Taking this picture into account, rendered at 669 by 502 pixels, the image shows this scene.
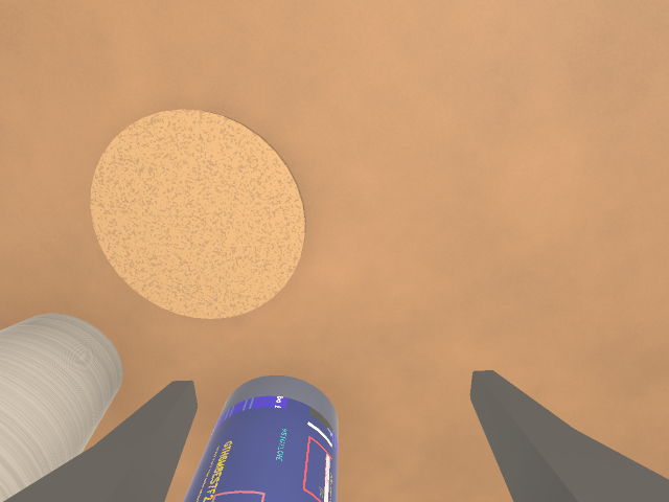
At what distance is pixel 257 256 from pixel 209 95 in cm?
6.7

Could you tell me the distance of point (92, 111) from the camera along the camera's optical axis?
0.147 m

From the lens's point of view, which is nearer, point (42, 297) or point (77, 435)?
point (77, 435)

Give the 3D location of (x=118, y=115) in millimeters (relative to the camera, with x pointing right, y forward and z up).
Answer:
(-86, 147, 54)

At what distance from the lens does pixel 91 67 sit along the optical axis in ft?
0.464

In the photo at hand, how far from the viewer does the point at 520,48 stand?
136 millimetres

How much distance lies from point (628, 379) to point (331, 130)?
18.5 cm

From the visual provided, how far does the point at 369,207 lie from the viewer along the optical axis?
0.156 meters

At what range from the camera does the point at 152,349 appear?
0.182 m

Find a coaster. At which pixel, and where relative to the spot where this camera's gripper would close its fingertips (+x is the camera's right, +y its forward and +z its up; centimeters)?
(198, 213), offset (-5.7, 3.4, 6.0)

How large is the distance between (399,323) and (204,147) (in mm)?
114

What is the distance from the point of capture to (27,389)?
0.132 metres

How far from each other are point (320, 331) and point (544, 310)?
10.3 centimetres

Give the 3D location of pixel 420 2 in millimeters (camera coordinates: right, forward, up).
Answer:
(31, 132, 88)

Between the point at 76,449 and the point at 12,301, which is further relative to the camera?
the point at 12,301

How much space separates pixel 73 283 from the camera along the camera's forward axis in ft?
0.562

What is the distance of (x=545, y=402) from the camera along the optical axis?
0.186 metres
